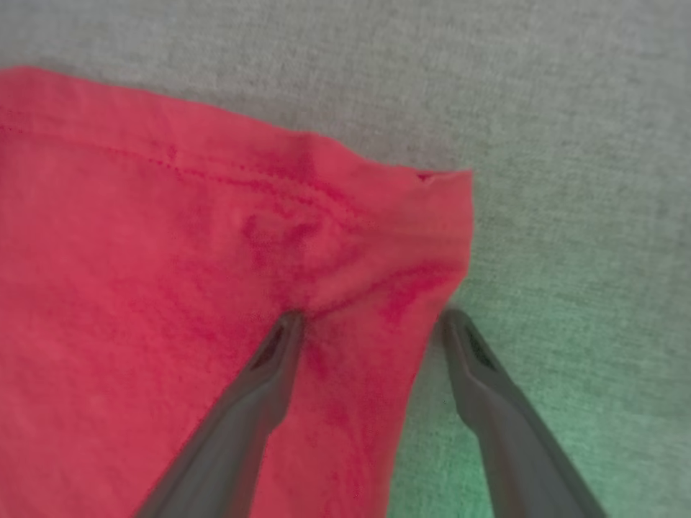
### Measure how far the table seen at (622, 143) and the point at (209, 395) are from each other. Give it in cm. Format: JSON
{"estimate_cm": 14.0}

### Measure how far the garment seen at (191, 237) and the point at (209, 316) are from each other. Give it in cm. Format: JSON
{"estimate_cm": 2.5}

### Measure how far the point at (127, 65) and the point at (571, 270) are from each other. Give it in cm. Format: JSON
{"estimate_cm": 15.7}

### Measure how far the point at (689, 241) and the point at (516, 65) are from each other. Give it in cm. Format: JSON
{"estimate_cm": 6.8}

### What's the camera's distance to the garment seen at (191, 237)? Give it in cm. Format: JSON
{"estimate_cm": 11.3}

### i need the depth for the table seen at (622, 143)
Give it in cm. Format: JSON
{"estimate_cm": 9.4}

### Tell me how far into the scene the point at (127, 65) sits, measured from the camera. Give it in cm. Format: JSON
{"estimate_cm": 12.2}

